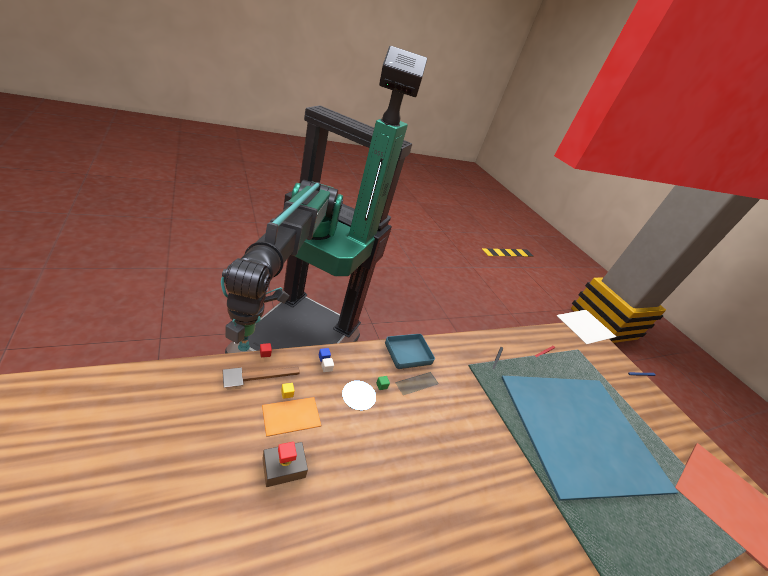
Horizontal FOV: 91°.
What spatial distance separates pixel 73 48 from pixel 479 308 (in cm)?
451.4

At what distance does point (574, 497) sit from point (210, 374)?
103.0 centimetres

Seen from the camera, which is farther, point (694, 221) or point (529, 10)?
point (529, 10)

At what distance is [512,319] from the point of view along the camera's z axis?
9.562 feet

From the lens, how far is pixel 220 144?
157.98 inches

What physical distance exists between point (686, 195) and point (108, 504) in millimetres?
3274

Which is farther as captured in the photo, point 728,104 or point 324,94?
point 324,94

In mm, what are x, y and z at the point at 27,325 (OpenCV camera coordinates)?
(-1721, 181, 1808)

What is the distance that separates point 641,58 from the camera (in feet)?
1.314

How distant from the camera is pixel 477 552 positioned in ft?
2.777

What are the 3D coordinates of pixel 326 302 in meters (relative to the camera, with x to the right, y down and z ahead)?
(-0.384, 0.097, 2.501)

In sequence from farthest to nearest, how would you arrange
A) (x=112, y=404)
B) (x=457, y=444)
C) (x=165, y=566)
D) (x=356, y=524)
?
(x=457, y=444), (x=112, y=404), (x=356, y=524), (x=165, y=566)

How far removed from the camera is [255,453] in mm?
887

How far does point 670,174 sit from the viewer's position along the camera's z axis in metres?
0.547

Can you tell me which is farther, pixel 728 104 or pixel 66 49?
pixel 66 49

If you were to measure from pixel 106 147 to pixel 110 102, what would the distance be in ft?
3.424

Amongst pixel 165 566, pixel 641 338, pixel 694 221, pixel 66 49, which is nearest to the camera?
pixel 165 566

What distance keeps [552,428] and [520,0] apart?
5506mm

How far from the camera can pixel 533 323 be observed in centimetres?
294.8

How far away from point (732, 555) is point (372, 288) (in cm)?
214.6

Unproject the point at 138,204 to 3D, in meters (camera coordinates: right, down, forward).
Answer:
(-1.833, -0.624, 2.797)

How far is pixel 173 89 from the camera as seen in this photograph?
407.3 centimetres

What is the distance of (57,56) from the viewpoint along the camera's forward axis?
359.3 cm
